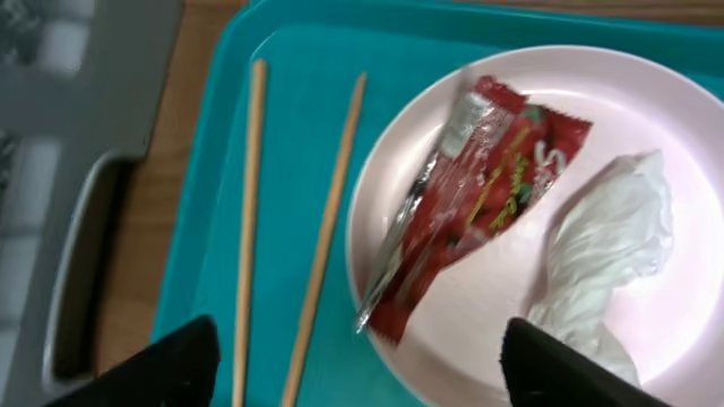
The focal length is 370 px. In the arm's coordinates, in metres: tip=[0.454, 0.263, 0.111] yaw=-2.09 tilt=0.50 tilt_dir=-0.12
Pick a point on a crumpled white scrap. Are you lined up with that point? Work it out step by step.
Crumpled white scrap: at (600, 249)
Spot straight below the gripper: (393, 283)
Error right in the image ≈ 0.094 m
Error up in the image ≈ 0.015 m
Image right, in the arm's axes = (cos(yaw), sin(yaw)) = (cos(-2.09), sin(-2.09)) = (-0.496, -0.868)
Image up, in the arm's axes = (-sin(yaw), cos(yaw)) = (0.868, -0.496)
Move = error right × image right + error up × image up = 0.094 × (-0.496, -0.868) + 0.015 × (0.868, -0.496) = (-0.034, -0.089) m
Target = tip + move = (0.454, 0.263) + (-0.034, -0.089) = (0.420, 0.174) m
Distance to move = √((-0.034)² + (-0.089)²) = 0.095 m
Lined up (within 0.02 m)? 0.095 ≥ 0.02, so no
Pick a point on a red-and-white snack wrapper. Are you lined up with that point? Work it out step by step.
Red-and-white snack wrapper: at (481, 192)
Spot straight below the gripper: (393, 283)
Error right in the image ≈ 0.040 m
Error up in the image ≈ 0.041 m
Image right, in the arm's axes = (cos(yaw), sin(yaw)) = (cos(-2.09), sin(-2.09)) = (-0.496, -0.868)
Image up, in the arm's axes = (-sin(yaw), cos(yaw)) = (0.868, -0.496)
Move = error right × image right + error up × image up = 0.040 × (-0.496, -0.868) + 0.041 × (0.868, -0.496) = (0.016, -0.055) m
Target = tip + move = (0.454, 0.263) + (0.016, -0.055) = (0.470, 0.208) m
Distance to move = √(0.016² + (-0.055)²) = 0.057 m
Lined up (within 0.02 m)? 0.057 ≥ 0.02, so no
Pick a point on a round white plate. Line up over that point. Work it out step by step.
Round white plate: at (532, 91)
Spot straight below the gripper: (393, 283)
Error right in the image ≈ 0.064 m
Error up in the image ≈ 0.091 m
Image right, in the arm's axes = (cos(yaw), sin(yaw)) = (cos(-2.09), sin(-2.09)) = (-0.496, -0.868)
Image up, in the arm's axes = (-sin(yaw), cos(yaw)) = (0.868, -0.496)
Move = error right × image right + error up × image up = 0.064 × (-0.496, -0.868) + 0.091 × (0.868, -0.496) = (0.047, -0.101) m
Target = tip + move = (0.454, 0.263) + (0.047, -0.101) = (0.501, 0.162) m
Distance to move = √(0.047² + (-0.101)²) = 0.111 m
Already lined up (within 0.02 m)? 0.111 ≥ 0.02, so no
